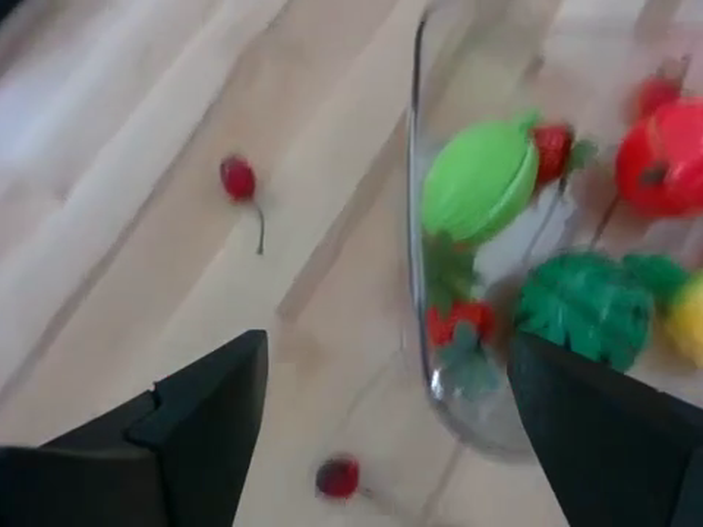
<question>Distance of pixel (148, 284) from the lens?
A: 151 mm
B: 252 mm
C: 697 mm
D: 419 mm</question>
<answer>B</answer>
<question>Give the depth of pixel (489, 349) relative to the camera.
A: 347 mm
B: 243 mm
C: 171 mm
D: 495 mm</question>
<answer>B</answer>
<question>Camera distance of pixel (432, 477)?
A: 56 mm
B: 241 mm
C: 116 mm</question>
<answer>B</answer>
<question>Estimate, in the real 3D scene, the distance from pixel (489, 349) to pixel (488, 410).
A: 312 mm
B: 149 mm
C: 34 mm
D: 71 mm</question>
<answer>C</answer>
<question>In this picture, how far from the camera is pixel (254, 286)?
A: 160 mm
B: 255 mm</question>
<answer>B</answer>
<question>Could you estimate how far pixel (684, 193) is from the camera?
A: 231 mm
B: 802 mm
C: 529 mm
D: 350 mm</question>
<answer>A</answer>
<question>How far off is pixel (488, 410) from whoever took this picture?
A: 169 mm
B: 249 mm
C: 365 mm
D: 115 mm</question>
<answer>B</answer>
